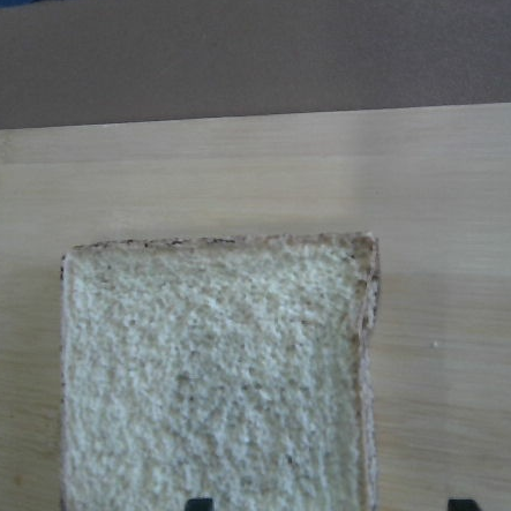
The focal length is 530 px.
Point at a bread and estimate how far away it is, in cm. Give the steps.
Pixel: (216, 355)
Opposite edges: (62, 372), (368, 372)
Apparent size = 368 - 62 = 306 px
True size ≈ 10.7 cm
Depth = focal length * true size / apparent size = 530 * 10.7 / 306 = 18.5 cm
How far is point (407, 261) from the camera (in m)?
0.168
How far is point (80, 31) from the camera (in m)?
0.240
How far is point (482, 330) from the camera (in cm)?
15.9
